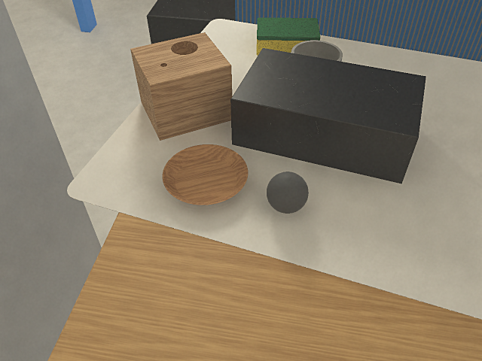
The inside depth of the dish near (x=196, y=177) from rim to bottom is 0.010 m.
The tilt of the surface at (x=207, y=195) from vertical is 90°.
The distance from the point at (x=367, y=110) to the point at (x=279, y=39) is 0.222 m.
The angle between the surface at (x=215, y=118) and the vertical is 0°.
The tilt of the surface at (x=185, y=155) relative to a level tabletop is 44°.
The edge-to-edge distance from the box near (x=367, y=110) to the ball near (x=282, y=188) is 0.047 m.
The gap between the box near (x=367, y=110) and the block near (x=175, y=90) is 0.015 m.
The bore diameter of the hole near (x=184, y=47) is 0.030 m.
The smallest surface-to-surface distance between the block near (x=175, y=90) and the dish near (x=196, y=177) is 0.039 m.
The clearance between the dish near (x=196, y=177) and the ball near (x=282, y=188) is 0.024 m.
